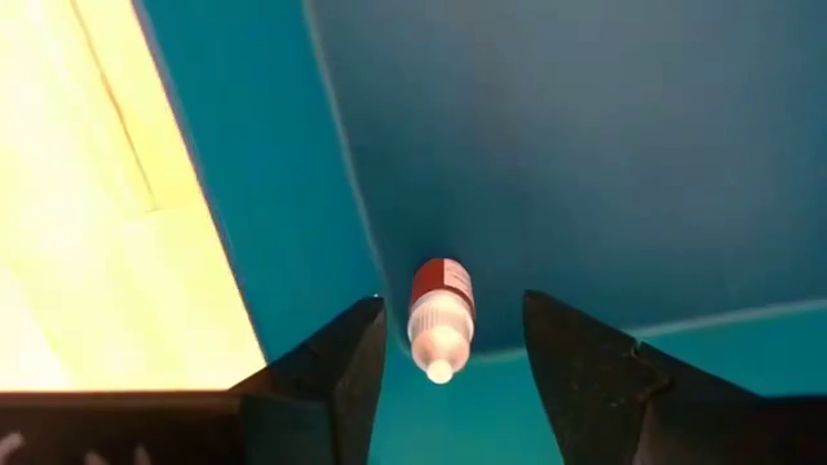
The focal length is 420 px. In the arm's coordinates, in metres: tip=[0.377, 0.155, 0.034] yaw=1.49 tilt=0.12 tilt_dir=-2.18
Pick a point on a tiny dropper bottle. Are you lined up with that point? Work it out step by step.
Tiny dropper bottle: pixel (439, 314)
Where the gripper would land: (456, 284)
Error right in the picture ≈ -0.004 m
Error up in the picture ≈ -0.004 m
Picture right, in the arm's axes = (cos(yaw), sin(yaw)) = (cos(1.49), sin(1.49)) = (0.081, 0.997)
Picture up, in the arm's axes = (-sin(yaw), cos(yaw)) = (-0.997, 0.081)
Move = error right × picture right + error up × picture up = -0.004 × (0.081, 0.997) + (-0.004) × (-0.997, 0.081) = (0.004, -0.004) m
Goal = tip + move = (0.377, 0.155) + (0.004, -0.004) = (0.381, 0.151) m
Distance to move = √(0.004² + (-0.004)²) = 0.006 m
Lined up (within 0.02 m)? 0.006 < 0.02, so yes
